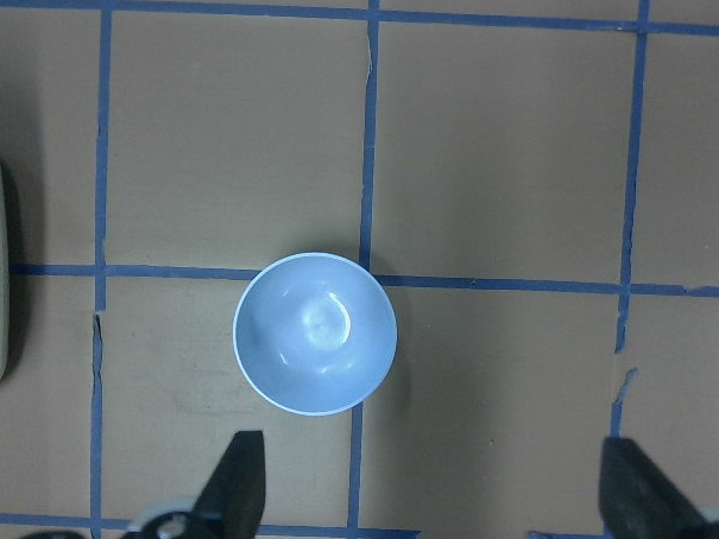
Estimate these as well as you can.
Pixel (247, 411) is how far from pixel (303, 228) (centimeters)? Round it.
18 cm
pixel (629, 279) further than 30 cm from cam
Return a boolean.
true
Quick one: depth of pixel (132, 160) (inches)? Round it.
20 in
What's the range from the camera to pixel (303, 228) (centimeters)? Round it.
51 cm
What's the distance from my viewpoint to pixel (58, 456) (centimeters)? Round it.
52 cm
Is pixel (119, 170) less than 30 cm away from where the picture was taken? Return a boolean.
false
